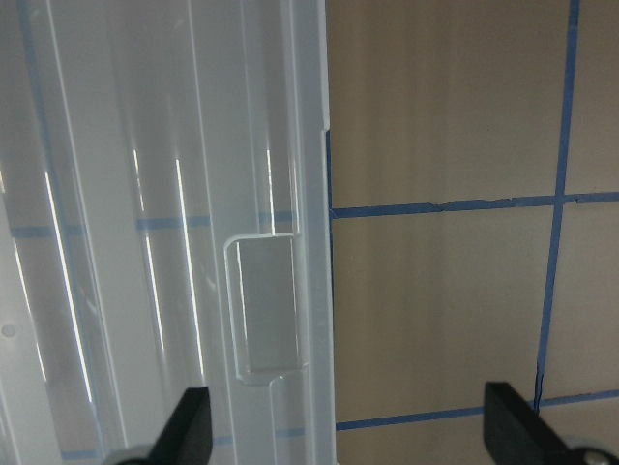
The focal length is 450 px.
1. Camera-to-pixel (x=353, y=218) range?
Roughly 43.3cm
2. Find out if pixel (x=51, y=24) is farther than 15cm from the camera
Yep
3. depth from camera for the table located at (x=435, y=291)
Roughly 46.3cm
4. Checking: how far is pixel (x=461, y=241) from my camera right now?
Roughly 45.2cm
